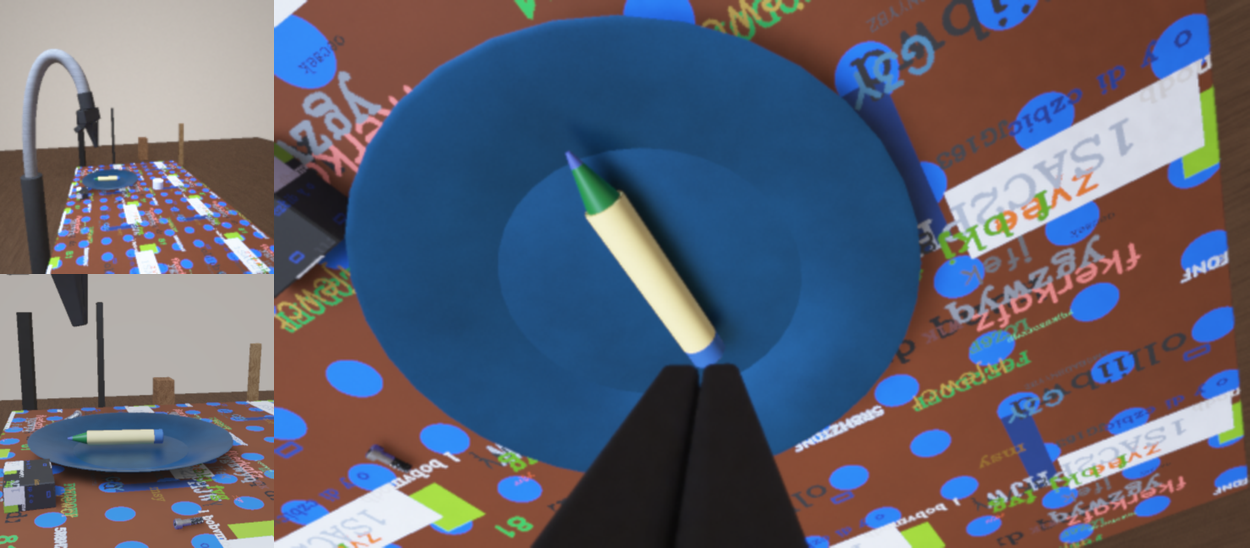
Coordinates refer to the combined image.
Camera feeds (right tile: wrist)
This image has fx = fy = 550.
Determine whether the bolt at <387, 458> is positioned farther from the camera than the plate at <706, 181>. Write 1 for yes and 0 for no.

1

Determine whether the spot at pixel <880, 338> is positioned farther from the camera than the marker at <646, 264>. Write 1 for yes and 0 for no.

1

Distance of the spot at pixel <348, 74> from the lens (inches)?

Around 7.7 inches.

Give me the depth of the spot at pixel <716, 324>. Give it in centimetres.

Roughly 26.8 centimetres from the viewpoint.

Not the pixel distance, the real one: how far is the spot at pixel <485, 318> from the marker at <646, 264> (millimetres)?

approx 86 millimetres

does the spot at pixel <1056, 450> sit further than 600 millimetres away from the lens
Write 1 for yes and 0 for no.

0

